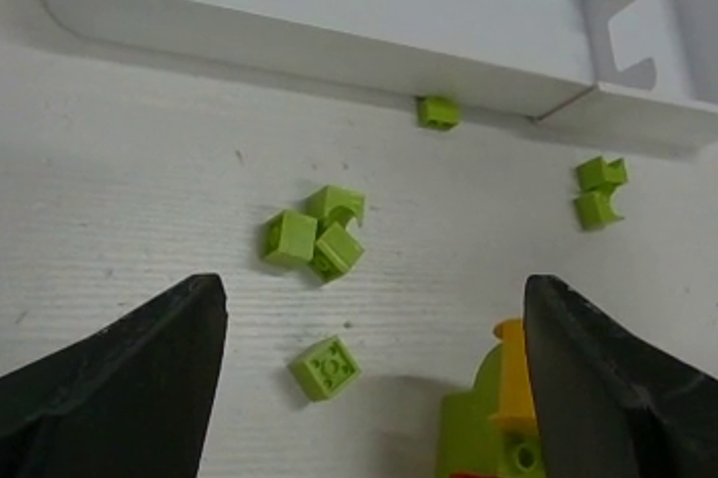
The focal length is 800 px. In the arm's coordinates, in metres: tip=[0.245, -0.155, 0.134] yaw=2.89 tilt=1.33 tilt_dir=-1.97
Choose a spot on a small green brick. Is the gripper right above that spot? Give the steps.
Small green brick: pixel (326, 367)
Spot straight below the gripper: (180, 393)
Error right in the image ≈ 0.045 m
Error up in the image ≈ 0.010 m
Image right, in the arm's axes = (cos(yaw), sin(yaw)) = (cos(2.89), sin(2.89)) = (-0.969, 0.249)
Image up, in the arm's axes = (-sin(yaw), cos(yaw)) = (-0.249, -0.969)
Move = error right × image right + error up × image up = 0.045 × (-0.969, 0.249) + 0.010 × (-0.249, -0.969) = (-0.046, 0.002) m
Goal = tip + move = (0.245, -0.155) + (-0.046, 0.002) = (0.199, -0.153) m
Length of the move = √((-0.046)² + 0.002²) = 0.046 m
Lined up (within 0.02 m)? 0.046 ≥ 0.02, so no
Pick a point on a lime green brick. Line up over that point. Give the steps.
Lime green brick: pixel (440, 112)
Spot straight below the gripper: (180, 393)
Error right in the image ≈ 0.094 m
Error up in the image ≈ 0.123 m
Image right, in the arm's axes = (cos(yaw), sin(yaw)) = (cos(2.89), sin(2.89)) = (-0.969, 0.249)
Image up, in the arm's axes = (-sin(yaw), cos(yaw)) = (-0.249, -0.969)
Move = error right × image right + error up × image up = 0.094 × (-0.969, 0.249) + 0.123 × (-0.249, -0.969) = (-0.122, -0.096) m
Goal = tip + move = (0.245, -0.155) + (-0.122, -0.096) = (0.123, -0.251) m
Length of the move = √((-0.122)² + (-0.096)²) = 0.155 m
Lined up to begin with (within 0.02 m)? 0.155 ≥ 0.02, so no
